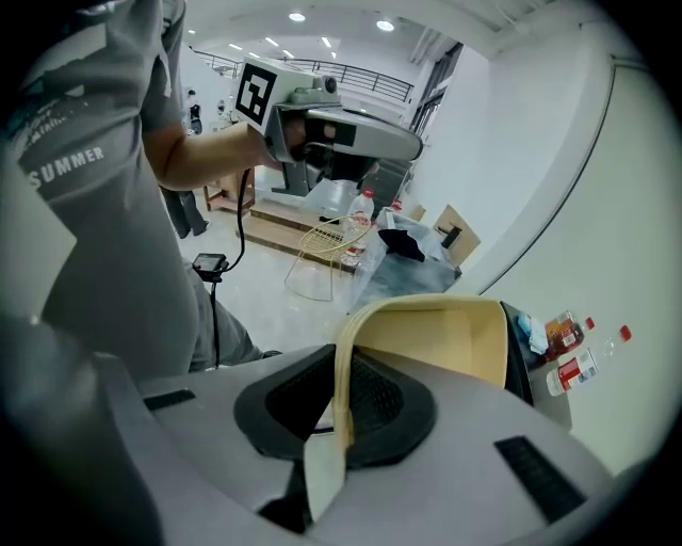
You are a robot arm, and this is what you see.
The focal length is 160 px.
Q1. Which is closer to where the photo was taken from, the spot at (347,398) or the spot at (454,135)?
A1. I'd say the spot at (347,398).

Q2. I'd like the distance from the camera to the spot at (358,252).
A2. It's roughly 149 cm from the lens.

Q3. How far into the scene is the spot at (307,246), counting from the camera?
A3. Estimated at 163 cm.

Q4. distance camera the spot at (310,217)
A4. About 186 cm.

Q5. Work out how far the spot at (288,317) is from the spot at (307,246).
A5. Somewhere around 75 cm.

Q6. Depth reading at the spot at (288,317)?
A6. About 119 cm from the camera.

Q7. how far is the spot at (347,398) from the spot at (310,217) in real life
A7. Best guess: 195 cm.

